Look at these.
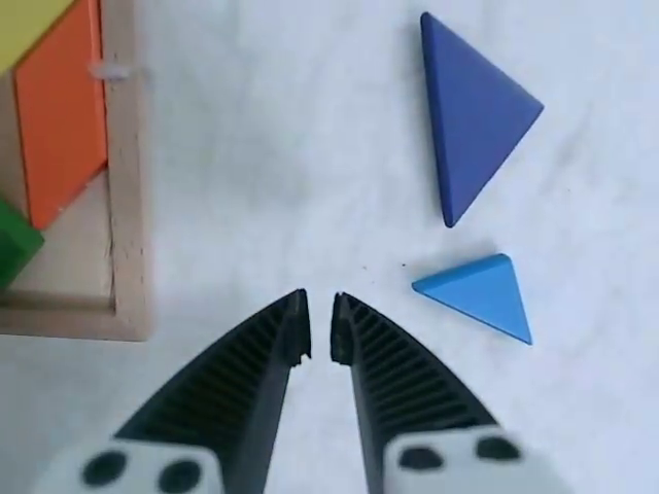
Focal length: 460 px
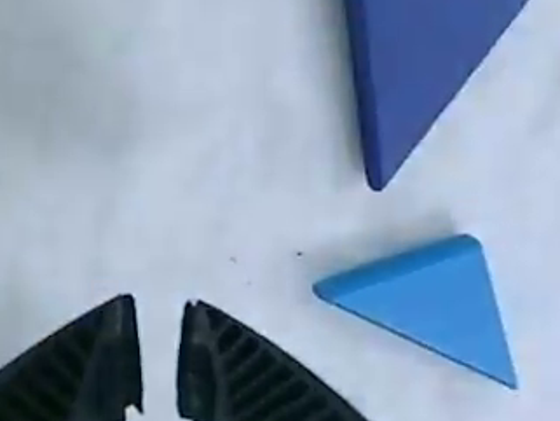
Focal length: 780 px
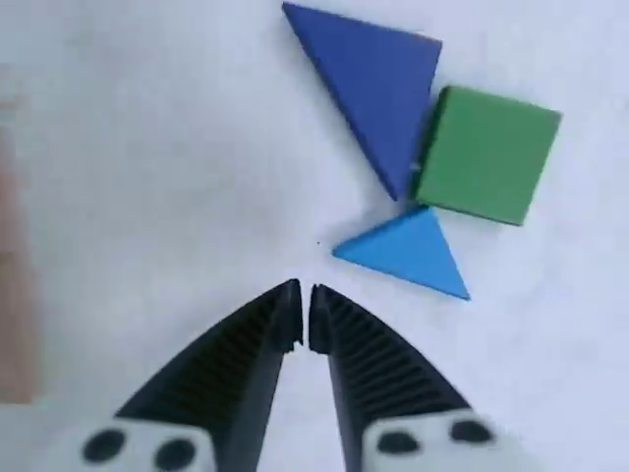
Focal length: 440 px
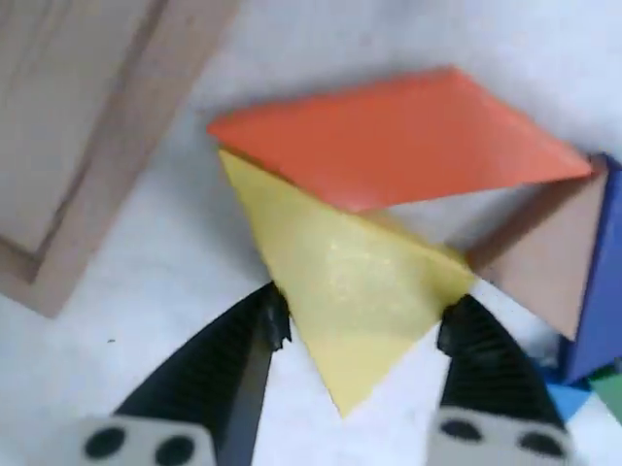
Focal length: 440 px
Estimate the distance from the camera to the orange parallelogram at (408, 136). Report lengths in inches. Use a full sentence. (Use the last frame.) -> The camera depth at the orange parallelogram at (408, 136) is 3.5 in.
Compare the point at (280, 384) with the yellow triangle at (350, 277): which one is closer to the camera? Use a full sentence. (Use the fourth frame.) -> Of the point at (280, 384) and the yellow triangle at (350, 277), the one in front from the camera's view is the yellow triangle at (350, 277).
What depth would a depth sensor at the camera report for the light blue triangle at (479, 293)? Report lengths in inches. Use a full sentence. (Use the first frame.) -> As far as I can tell, the light blue triangle at (479, 293) is 6.3 in from the camera.
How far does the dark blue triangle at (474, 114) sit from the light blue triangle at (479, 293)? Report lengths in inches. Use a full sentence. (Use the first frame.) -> The vector from the light blue triangle at (479, 293) to the dark blue triangle at (474, 114) has a length of 2.3 in.
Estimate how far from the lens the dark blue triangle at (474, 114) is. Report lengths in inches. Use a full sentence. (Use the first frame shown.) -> The camera depth at the dark blue triangle at (474, 114) is 5.8 in.
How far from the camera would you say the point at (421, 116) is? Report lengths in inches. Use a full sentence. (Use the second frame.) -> The camera's distance to the point at (421, 116) comes out to 6.2 in.
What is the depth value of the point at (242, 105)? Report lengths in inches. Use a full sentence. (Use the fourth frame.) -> The z-distance from the camera to the point at (242, 105) is 3.6 in.
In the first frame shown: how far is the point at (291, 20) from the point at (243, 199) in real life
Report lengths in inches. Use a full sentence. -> From the point at (243, 199) to the point at (291, 20) it is 2.3 in.
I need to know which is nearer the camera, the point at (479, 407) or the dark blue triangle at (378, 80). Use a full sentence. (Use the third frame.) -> Between the point at (479, 407) and the dark blue triangle at (378, 80), the lens is nearest to the dark blue triangle at (378, 80).
